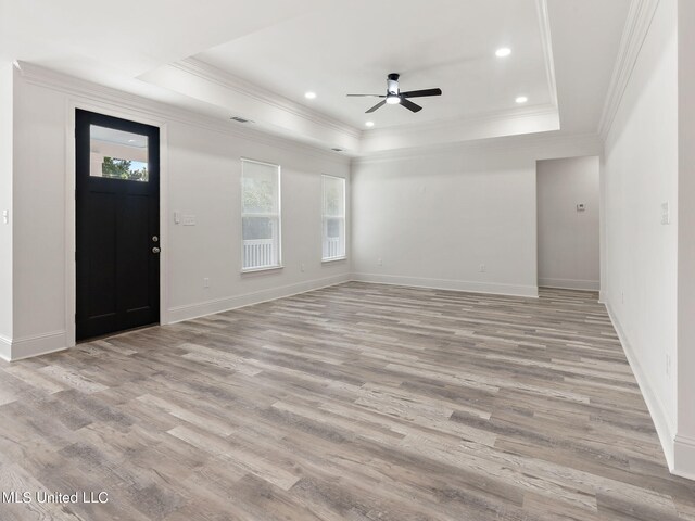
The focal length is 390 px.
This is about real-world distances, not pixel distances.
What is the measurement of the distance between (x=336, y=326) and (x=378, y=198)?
163 inches

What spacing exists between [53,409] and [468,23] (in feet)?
14.4

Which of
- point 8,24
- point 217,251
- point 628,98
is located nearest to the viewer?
point 8,24

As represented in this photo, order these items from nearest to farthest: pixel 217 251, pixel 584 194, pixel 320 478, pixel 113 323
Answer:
pixel 320 478, pixel 113 323, pixel 217 251, pixel 584 194

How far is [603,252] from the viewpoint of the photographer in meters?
5.86

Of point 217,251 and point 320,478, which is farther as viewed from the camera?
point 217,251

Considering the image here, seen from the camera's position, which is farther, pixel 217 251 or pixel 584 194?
pixel 584 194

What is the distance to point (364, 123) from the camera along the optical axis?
694cm

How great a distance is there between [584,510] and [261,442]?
1.51 meters

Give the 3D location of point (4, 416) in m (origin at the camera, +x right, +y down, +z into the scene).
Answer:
(-2.09, 0.95, 2.39)

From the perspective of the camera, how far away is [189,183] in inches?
196

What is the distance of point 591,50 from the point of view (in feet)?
10.5

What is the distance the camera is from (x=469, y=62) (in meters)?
4.38

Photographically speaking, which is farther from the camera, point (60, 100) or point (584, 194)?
point (584, 194)

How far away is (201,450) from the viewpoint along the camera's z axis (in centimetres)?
201

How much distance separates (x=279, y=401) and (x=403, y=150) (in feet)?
19.4

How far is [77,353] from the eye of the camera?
362 cm

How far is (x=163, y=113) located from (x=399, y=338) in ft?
12.4

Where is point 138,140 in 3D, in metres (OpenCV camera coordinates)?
(-2.39, -1.37, 4.48)

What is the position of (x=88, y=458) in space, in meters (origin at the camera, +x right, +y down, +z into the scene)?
(-1.29, 0.99, 1.96)

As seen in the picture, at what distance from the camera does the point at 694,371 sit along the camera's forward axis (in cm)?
176

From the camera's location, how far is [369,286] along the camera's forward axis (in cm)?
782

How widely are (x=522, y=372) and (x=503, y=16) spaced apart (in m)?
3.03
